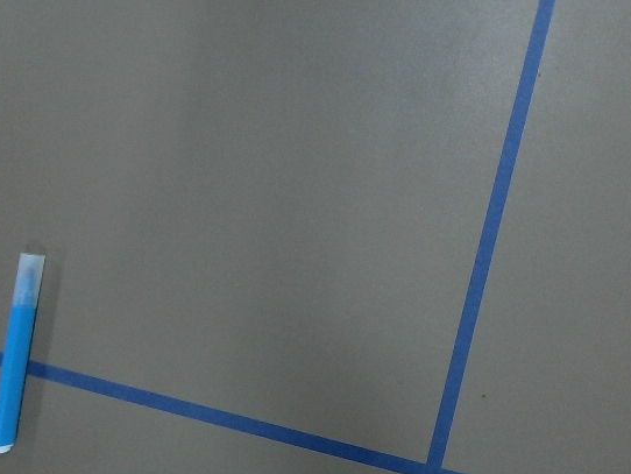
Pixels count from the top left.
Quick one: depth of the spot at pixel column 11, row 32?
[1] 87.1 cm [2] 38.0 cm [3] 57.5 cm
2

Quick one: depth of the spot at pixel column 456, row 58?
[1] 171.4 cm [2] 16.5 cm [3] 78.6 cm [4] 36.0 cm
4

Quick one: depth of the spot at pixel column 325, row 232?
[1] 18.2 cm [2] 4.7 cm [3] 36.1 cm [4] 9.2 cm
3

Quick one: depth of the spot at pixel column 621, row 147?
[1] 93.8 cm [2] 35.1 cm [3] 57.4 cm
2

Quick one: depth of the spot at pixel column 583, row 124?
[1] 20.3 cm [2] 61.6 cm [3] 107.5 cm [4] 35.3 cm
4

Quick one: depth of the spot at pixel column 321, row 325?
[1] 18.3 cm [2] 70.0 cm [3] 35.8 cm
3

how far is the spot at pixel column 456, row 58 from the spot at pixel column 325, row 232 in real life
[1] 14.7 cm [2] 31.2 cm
1

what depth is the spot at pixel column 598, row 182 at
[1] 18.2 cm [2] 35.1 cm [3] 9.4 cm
2

